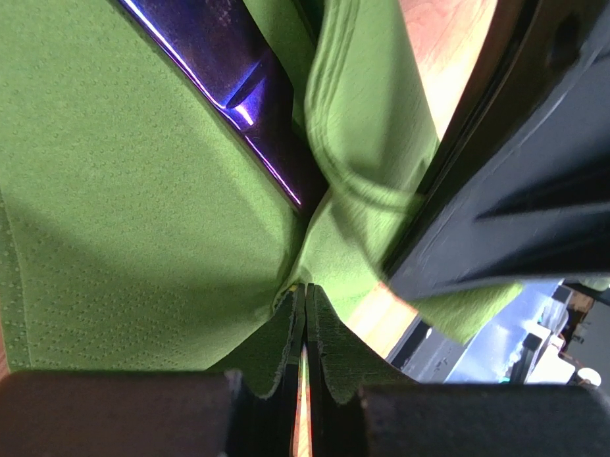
1. Give the depth of the blue-purple stick relative to the camera. In centimeters, please. A rough figure will do. Don't use digits.
Nine centimetres.
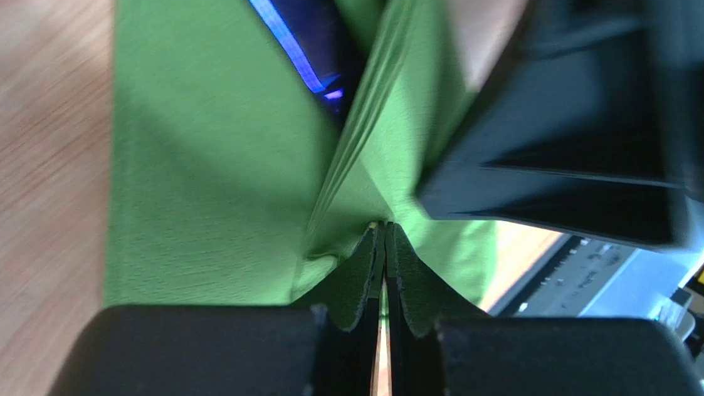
2. Give the depth of the blue-purple stick at (x=281, y=31) relative to the camera. In centimeters, please. A rough figure will do. Don't use digits.
Ten centimetres.
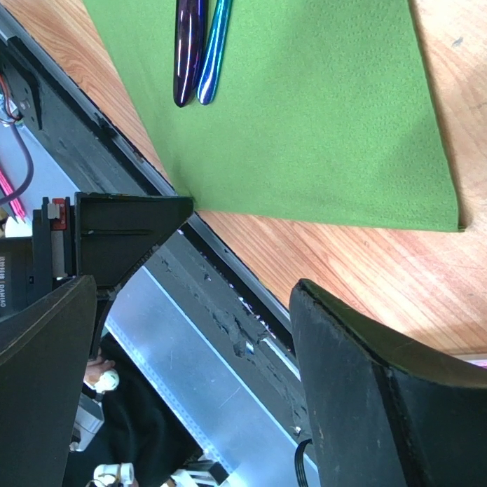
3. Give the depth of the utensils at (x=188, y=36) relative to the camera. In centimeters, please. A rough figure will do. Don't use digits.
Twenty-one centimetres.
